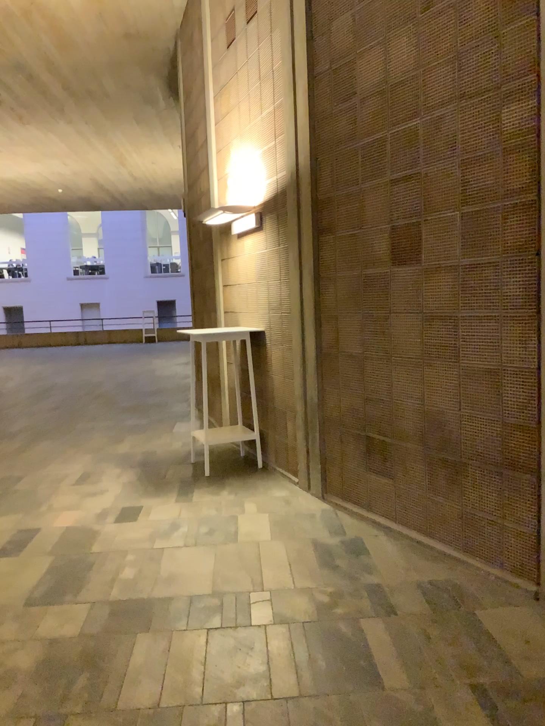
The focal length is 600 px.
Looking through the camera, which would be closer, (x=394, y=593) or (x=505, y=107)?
(x=505, y=107)

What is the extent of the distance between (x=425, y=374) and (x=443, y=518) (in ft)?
2.57

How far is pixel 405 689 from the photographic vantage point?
2193 millimetres

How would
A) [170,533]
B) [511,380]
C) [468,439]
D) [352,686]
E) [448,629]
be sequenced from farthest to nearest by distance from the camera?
[170,533] → [468,439] → [511,380] → [448,629] → [352,686]

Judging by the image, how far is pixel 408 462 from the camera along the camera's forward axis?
3463 mm

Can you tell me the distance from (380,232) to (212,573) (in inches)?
82.7

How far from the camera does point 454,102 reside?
296 cm

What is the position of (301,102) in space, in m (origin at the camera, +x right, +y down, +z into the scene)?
(0.20, -1.73, 4.13)

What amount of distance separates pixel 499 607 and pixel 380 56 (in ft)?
9.56

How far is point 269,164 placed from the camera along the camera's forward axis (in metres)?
4.64

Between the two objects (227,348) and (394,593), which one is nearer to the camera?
(394,593)

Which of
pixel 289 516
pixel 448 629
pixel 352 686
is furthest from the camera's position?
pixel 289 516

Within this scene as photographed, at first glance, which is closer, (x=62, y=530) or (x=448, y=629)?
(x=448, y=629)

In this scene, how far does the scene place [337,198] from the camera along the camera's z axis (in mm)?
3828

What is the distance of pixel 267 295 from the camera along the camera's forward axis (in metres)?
4.82

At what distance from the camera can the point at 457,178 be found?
298 cm

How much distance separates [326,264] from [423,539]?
1.82 m

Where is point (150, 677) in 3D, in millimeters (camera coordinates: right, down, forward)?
(-461, 1232, 2307)

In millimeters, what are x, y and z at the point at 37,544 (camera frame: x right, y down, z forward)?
(-1393, 1127, 3596)

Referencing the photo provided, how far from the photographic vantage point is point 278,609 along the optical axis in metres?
2.76

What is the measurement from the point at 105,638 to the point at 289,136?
3310 millimetres

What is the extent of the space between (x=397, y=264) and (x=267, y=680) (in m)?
2.20

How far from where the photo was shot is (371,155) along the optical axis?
351cm
